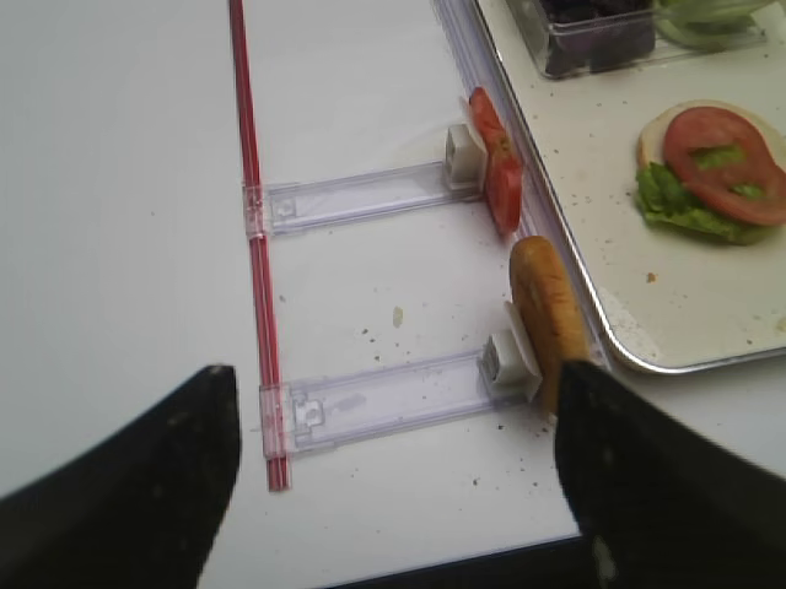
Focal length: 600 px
Operator: Does the hand's line of travel pass the tomato slice at (504, 171) at a distance of 41 millimeters or less?
Robot: No
Operator: Estimate the left/right move needed to align the gripper with the red strip at (260, 258). Use a full sentence.
Robot: The lateral shift required before the jaws line up with the red strip at (260, 258) is 82 millimeters to the left.
Operator: Guess how far the tomato slice at (504, 171) is from the lens. Use a full sentence.
Robot: The tomato slice at (504, 171) is at a depth of 339 millimeters.
